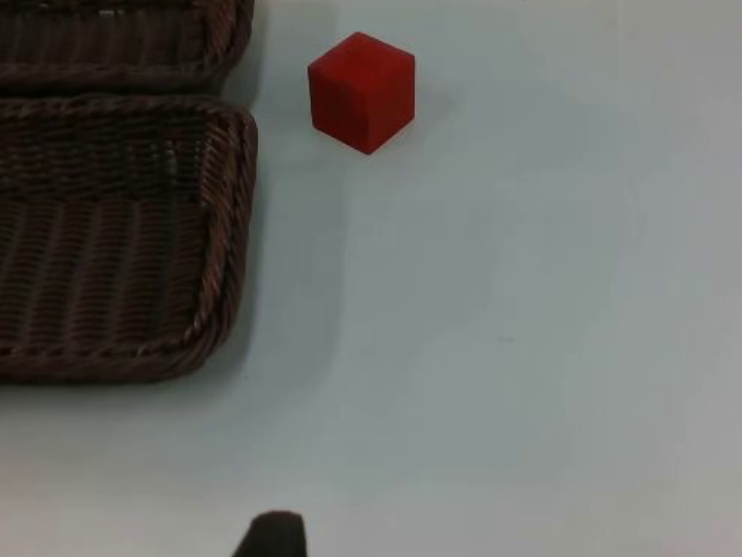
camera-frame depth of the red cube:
22.0 inches.
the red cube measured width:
2.7 inches.
